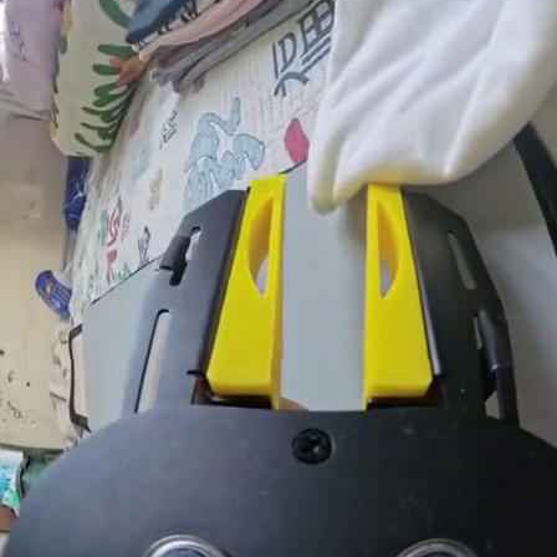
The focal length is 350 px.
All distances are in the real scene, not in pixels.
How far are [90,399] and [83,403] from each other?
0.42 meters

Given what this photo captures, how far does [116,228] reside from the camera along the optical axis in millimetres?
1005

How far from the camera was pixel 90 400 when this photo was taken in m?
1.42

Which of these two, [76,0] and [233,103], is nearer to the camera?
[233,103]

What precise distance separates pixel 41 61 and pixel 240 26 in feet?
3.96

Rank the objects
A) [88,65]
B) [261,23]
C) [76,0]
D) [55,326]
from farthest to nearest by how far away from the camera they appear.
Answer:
1. [55,326]
2. [88,65]
3. [76,0]
4. [261,23]

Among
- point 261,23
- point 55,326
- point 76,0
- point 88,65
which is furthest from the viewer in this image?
point 55,326

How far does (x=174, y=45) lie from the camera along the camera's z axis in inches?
20.26

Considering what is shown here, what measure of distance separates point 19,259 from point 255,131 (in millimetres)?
2676

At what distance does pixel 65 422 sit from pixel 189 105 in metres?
2.25

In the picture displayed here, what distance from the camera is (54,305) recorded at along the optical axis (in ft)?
7.58

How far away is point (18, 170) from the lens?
2.29 meters

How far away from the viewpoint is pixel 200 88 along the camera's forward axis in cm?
55.2

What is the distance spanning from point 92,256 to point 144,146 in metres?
0.80

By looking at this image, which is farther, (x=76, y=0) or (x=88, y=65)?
(x=88, y=65)

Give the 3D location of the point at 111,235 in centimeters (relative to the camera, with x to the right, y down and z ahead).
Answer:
(-53.2, -11.0, 105.8)

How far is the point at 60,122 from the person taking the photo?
134.8 centimetres

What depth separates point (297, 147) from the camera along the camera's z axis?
1.094 ft

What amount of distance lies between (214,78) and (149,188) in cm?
31.6

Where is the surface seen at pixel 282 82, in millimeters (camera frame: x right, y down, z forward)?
(1, -222, 359)

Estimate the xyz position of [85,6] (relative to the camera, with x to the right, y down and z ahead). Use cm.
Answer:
(-59.4, -71.0, 71.4)

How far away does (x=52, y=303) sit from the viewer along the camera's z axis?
7.576ft
